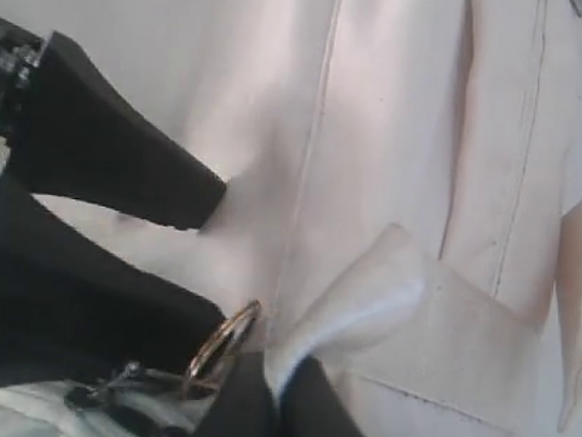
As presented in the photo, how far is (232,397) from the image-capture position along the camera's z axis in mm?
98

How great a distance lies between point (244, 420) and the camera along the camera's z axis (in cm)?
9.1

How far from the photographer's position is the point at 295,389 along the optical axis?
0.334ft

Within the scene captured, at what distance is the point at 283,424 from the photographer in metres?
0.096
